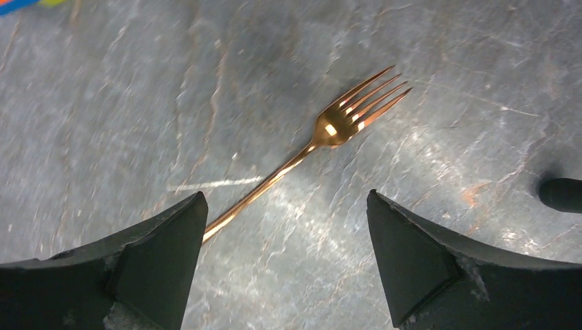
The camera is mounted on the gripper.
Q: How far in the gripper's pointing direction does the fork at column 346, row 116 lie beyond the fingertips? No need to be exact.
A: ~0.06 m
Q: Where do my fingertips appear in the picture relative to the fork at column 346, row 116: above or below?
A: below
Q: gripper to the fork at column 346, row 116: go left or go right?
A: right
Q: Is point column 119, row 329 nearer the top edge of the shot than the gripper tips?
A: no
